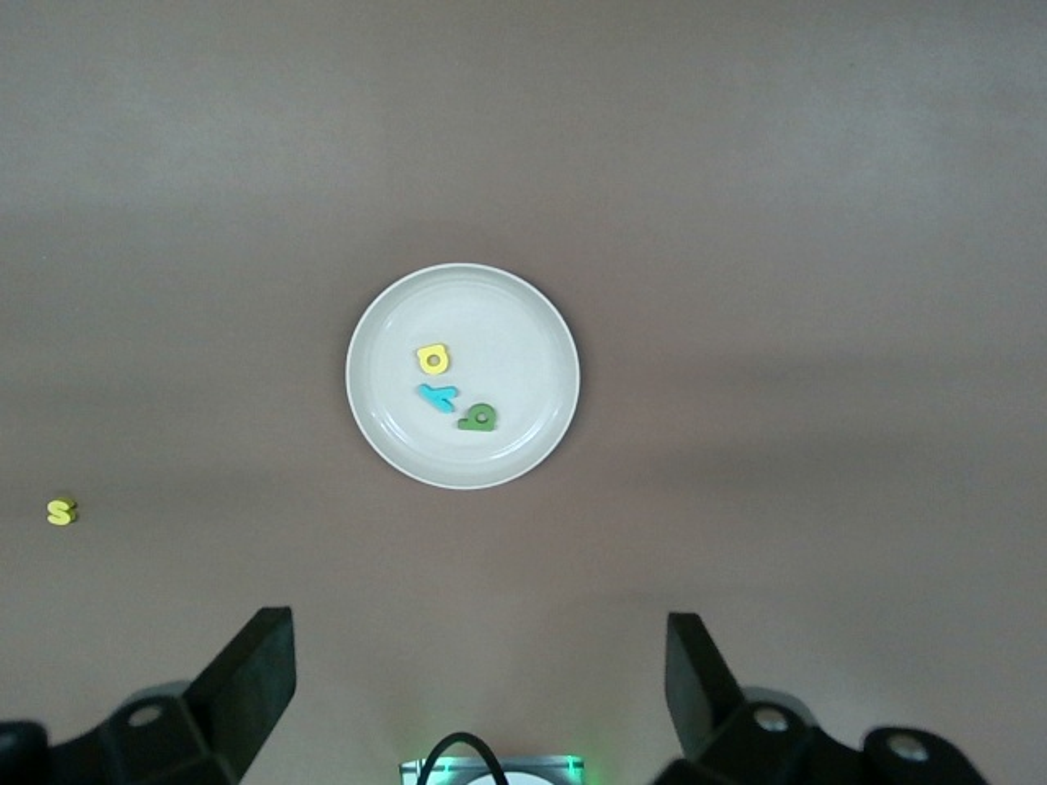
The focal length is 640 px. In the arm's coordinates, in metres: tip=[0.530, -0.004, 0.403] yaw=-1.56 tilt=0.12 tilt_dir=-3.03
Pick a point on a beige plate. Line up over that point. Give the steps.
Beige plate: at (507, 327)
Spot straight below the gripper: (504, 355)
Gap right in the picture: about 0.003 m
Gap up in the picture: about 0.025 m
Picture right, in the arm's axes = (cos(yaw), sin(yaw)) = (cos(-1.56), sin(-1.56)) = (0.011, -1.000)
Picture up, in the arm's axes = (-sin(yaw), cos(yaw)) = (1.000, 0.011)
Move = gap right * picture right + gap up * picture up = 0.003 * (0.011, -1.000) + 0.025 * (1.000, 0.011) = (0.025, -0.003) m
Target = tip + move = (0.530, -0.004) + (0.025, -0.003) = (0.555, -0.007) m
Distance to move = sqrt(0.025^2 + (-0.003)^2) = 0.025 m
Lined up before the move (within 0.02 m)? 0.025 >= 0.02, so no
